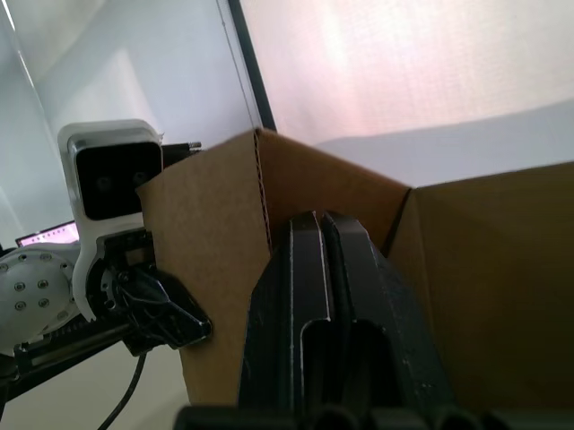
the point at <324, 107> or the point at <188, 349> farther away: the point at <324, 107>
farther from camera (the point at <221, 401> vs the point at <131, 230>): the point at <131, 230>
camera range to the point at <25, 283>: 206mm
range the point at <265, 51> to the point at <25, 283>: 840mm
